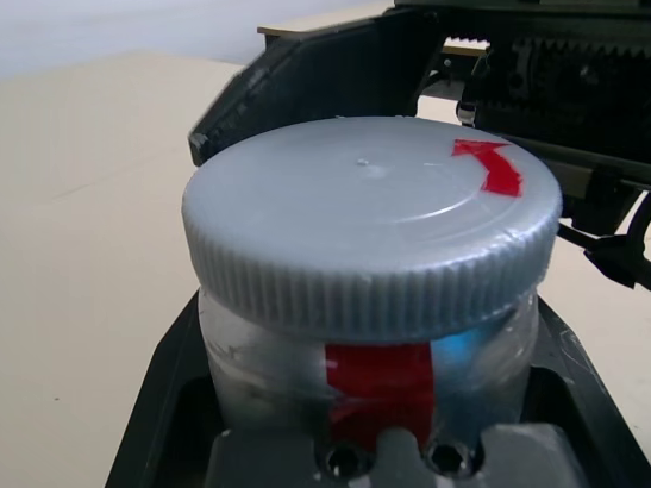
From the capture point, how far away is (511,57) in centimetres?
12.6

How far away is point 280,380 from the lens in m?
0.070

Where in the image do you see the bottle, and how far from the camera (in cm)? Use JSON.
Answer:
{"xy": [373, 314], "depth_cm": 6.0}

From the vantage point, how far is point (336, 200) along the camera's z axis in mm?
70

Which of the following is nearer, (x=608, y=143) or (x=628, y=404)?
(x=608, y=143)

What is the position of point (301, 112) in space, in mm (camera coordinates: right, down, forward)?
(-6, -31, 111)

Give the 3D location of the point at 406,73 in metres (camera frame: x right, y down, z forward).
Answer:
(0.023, -0.048, 0.131)

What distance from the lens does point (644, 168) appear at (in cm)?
11.3

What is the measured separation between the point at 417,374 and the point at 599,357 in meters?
0.272

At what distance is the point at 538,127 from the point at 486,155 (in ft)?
0.194

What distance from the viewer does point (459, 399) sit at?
70 mm

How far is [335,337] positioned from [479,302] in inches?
0.77

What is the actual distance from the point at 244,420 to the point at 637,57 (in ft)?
0.378

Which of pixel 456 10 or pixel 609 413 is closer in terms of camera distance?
pixel 609 413

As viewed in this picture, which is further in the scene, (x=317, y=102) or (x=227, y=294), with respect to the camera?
(x=317, y=102)

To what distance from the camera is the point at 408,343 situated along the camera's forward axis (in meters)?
0.064

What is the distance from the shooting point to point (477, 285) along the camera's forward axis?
61 millimetres

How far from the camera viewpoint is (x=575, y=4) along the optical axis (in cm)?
10.9
